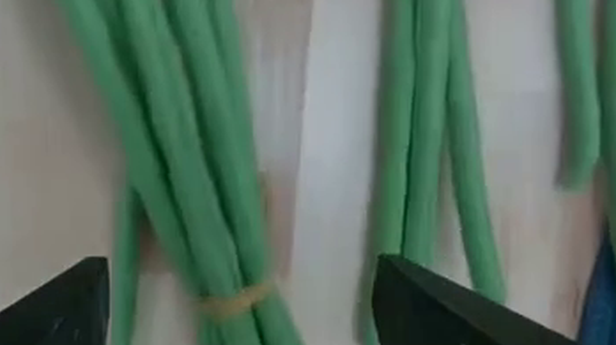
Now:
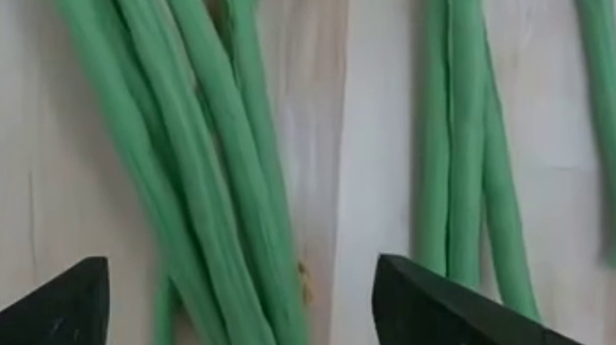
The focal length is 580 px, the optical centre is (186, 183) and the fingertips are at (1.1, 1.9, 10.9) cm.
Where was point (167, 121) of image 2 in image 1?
[134, 39]
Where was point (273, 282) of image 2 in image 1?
[237, 201]
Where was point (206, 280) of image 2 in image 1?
[171, 200]
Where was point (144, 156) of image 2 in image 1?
[111, 73]
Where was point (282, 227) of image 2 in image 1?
[247, 152]
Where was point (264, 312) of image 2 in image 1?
[228, 227]
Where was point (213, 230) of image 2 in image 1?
[180, 157]
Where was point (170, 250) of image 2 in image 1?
[136, 164]
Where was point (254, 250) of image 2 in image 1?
[220, 175]
